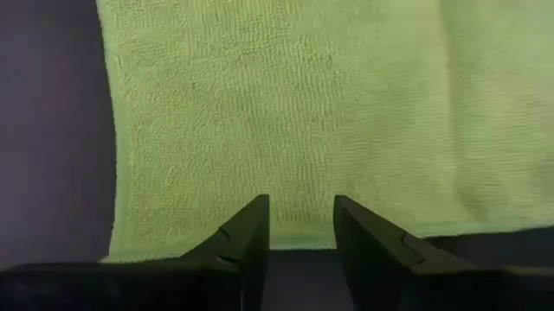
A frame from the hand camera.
Give me the depth of the point at <234, 43>. I need it in cm.
I'd say 12.6 centimeters.

If I'm looking through this camera, how far away is the point at <31, 142>? I need it in cm.
Roughly 14.4 centimeters.

How far away does the point at <196, 34> sit from the point where this was shot? I need it in cm.
About 12.8 centimeters from the camera.

Tell me the distance from the viewpoint to the point at <286, 34>. I need it in cm.
I'd say 12.3 centimeters.

Depth of the point at <360, 12> from the viewer? I need it in cm.
That's 11.9 centimeters.

